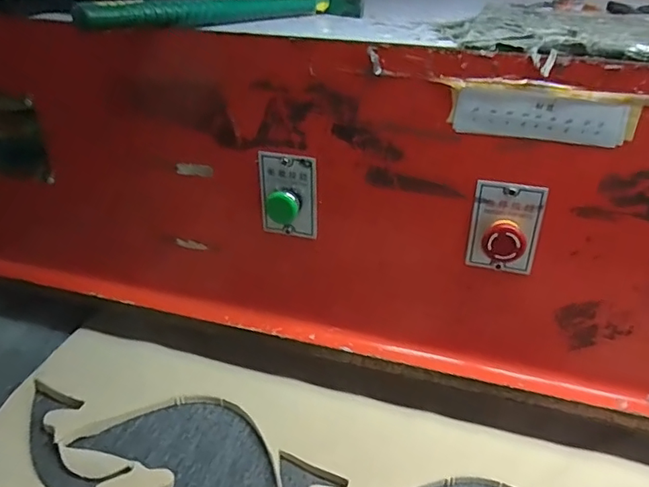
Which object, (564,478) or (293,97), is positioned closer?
(293,97)

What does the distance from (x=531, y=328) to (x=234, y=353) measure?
1.148 feet

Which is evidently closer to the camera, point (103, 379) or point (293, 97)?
point (293, 97)

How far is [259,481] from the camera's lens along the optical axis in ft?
1.823

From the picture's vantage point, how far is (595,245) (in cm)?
46.7

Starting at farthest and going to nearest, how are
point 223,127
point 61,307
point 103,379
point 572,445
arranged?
point 61,307 → point 103,379 → point 572,445 → point 223,127

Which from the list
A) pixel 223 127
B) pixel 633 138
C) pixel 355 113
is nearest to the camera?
pixel 633 138

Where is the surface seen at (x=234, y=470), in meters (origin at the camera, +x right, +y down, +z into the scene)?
(-0.096, 0.241, 0.568)

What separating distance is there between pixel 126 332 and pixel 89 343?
5.1 cm

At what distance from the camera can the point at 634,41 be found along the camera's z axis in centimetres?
38.9

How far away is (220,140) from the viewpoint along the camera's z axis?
533 millimetres

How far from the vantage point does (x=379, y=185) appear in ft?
1.663

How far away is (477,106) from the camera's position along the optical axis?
435 millimetres

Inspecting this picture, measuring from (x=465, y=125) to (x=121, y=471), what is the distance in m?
0.484

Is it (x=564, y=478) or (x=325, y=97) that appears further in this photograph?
(x=564, y=478)

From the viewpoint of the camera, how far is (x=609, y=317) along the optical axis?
49.9cm

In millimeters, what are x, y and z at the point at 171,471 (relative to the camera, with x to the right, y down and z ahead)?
(-161, 240, 563)

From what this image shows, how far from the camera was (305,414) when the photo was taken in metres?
0.682

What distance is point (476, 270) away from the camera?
0.516 metres

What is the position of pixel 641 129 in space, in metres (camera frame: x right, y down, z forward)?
(0.249, -0.089, 0.408)

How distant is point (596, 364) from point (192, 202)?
1.869 feet

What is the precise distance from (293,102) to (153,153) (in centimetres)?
33.5

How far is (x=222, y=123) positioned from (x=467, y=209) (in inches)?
9.83
